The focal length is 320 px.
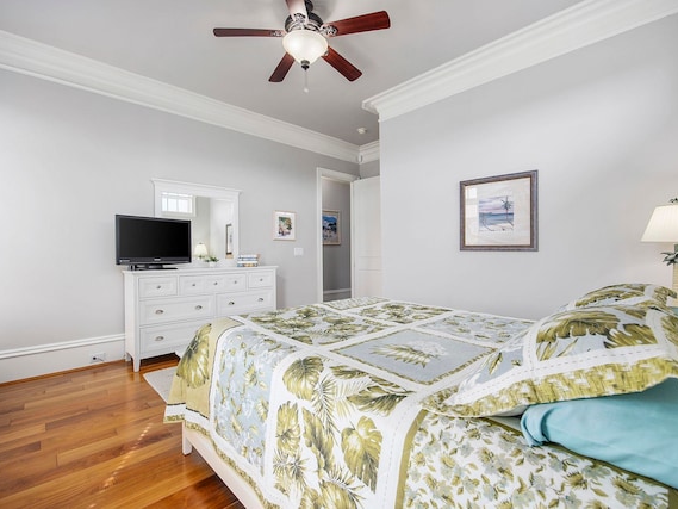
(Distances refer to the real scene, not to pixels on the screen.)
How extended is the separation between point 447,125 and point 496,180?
0.79 meters

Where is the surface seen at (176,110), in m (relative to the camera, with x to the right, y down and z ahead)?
(-1.79, -1.60, 3.54)

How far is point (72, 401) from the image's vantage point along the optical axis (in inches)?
92.3

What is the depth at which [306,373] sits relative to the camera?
3.49ft

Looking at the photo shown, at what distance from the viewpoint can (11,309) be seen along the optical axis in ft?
8.79

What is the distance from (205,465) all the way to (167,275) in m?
1.98

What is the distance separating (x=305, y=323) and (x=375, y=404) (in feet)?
2.94

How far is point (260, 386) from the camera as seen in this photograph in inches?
47.4

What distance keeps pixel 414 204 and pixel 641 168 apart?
1.82 meters

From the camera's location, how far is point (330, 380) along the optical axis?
99 cm

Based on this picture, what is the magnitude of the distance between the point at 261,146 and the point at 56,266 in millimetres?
2582

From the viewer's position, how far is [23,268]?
2.73 metres

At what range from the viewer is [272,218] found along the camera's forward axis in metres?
4.41

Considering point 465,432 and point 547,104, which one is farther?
point 547,104

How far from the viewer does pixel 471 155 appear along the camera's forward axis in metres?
3.03

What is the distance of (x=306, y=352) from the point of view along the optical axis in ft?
4.01

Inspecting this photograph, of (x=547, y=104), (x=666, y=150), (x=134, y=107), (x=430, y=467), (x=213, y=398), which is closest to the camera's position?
(x=430, y=467)

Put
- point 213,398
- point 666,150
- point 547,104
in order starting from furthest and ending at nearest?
1. point 547,104
2. point 666,150
3. point 213,398

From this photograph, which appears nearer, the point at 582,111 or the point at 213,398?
the point at 213,398

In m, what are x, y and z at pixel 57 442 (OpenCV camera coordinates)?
(-1.61, 1.08, 1.83)

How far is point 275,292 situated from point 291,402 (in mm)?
3093

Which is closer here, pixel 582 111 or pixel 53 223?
pixel 582 111

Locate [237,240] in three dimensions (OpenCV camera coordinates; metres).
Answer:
(-1.28, -0.18, 4.03)
